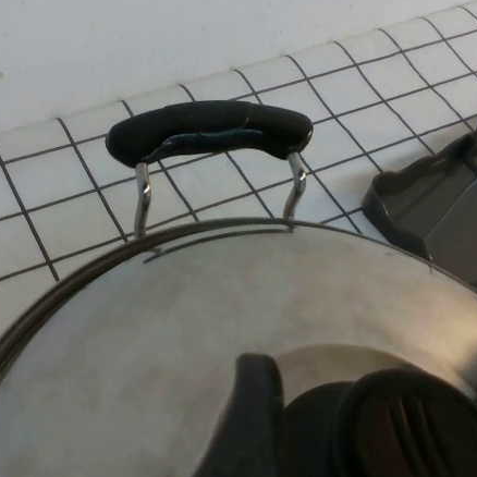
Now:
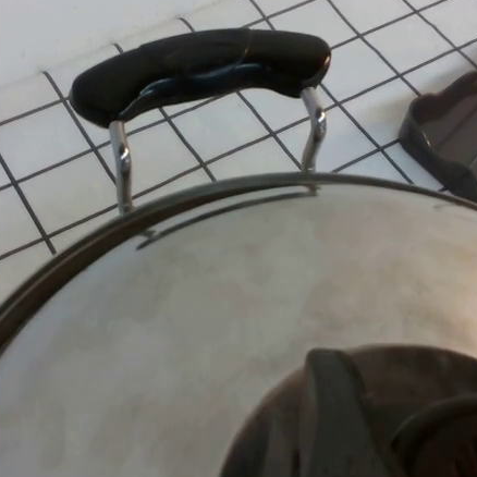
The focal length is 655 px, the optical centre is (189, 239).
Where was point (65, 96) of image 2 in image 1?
[77, 141]
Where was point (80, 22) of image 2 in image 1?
[95, 79]
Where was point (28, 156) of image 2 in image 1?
[39, 190]
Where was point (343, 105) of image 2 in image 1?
[317, 173]
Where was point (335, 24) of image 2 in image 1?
[314, 105]
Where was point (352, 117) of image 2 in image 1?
[323, 184]
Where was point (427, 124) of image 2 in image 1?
[387, 198]
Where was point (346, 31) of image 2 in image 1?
[323, 111]
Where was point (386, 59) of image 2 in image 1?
[355, 138]
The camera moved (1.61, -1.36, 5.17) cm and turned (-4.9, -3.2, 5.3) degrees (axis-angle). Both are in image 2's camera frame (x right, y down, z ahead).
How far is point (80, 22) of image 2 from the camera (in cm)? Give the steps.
In image 1: (95, 79)
Lens distortion: small
Corrected for the turn = (95, 79) rotated by (4.9, 3.2, -5.3) degrees = (113, 28)
Parallax in x = 113 - 80 = 33 px
Pixels from centre = 113 - 189 = -76 px
Depth = (focal length · move right - pixels from centre · move ahead) / parallax = (655 · 1.61 - (-76) · 5.17) / 33 = (1054.55 - (-392.92)) / 33 = 1447.47 / 33 = 43.9 cm
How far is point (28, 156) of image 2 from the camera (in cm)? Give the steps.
In image 1: (39, 190)
Lens distortion: small
Corrected for the turn = (39, 190) rotated by (4.9, 3.2, -5.3) degrees = (69, 147)
Parallax in x = 69 - 28 = 41 px
Pixels from centre = 69 - 189 = -120 px
Depth = (focal length · move right - pixels from centre · move ahead) / parallax = (655 · 1.61 - (-120) · 5.17) / 41 = (1054.55 - (-620.4)) / 41 = 1674.95 / 41 = 40.9 cm
